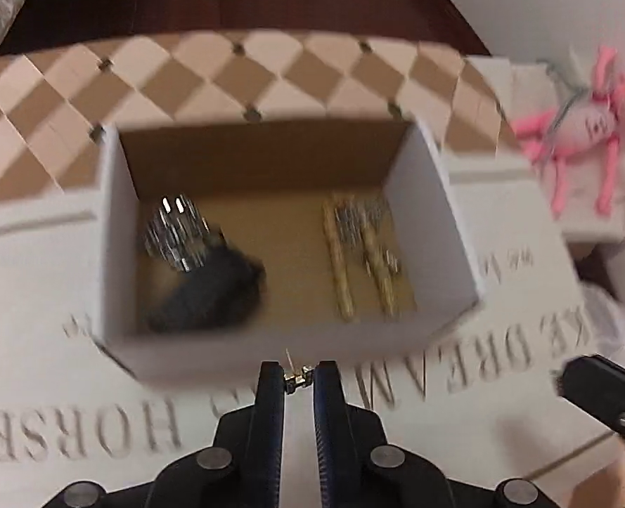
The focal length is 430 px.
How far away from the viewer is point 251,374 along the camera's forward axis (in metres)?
0.232

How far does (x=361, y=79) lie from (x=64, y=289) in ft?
0.952

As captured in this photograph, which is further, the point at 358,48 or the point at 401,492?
the point at 358,48

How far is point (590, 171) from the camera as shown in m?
0.729

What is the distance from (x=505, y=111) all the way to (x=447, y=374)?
2.273 ft

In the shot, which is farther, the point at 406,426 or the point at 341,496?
the point at 406,426

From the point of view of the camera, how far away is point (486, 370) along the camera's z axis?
255 mm

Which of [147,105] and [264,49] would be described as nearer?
[147,105]

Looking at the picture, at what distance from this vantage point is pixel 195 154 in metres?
0.238

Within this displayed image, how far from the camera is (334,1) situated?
120.1cm

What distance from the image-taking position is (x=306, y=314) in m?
0.252

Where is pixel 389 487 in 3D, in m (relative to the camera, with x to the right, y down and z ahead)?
(0.015, 0.043, 0.070)

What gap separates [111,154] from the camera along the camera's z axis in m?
0.198

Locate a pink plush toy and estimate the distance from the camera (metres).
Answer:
[584,128], 0.671 metres

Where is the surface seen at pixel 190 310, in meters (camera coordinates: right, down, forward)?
(-0.054, 0.025, 0.187)

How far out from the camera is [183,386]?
0.222m

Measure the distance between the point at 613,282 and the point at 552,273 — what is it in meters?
0.661

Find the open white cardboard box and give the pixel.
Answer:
[278,357]

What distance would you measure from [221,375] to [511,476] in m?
0.191
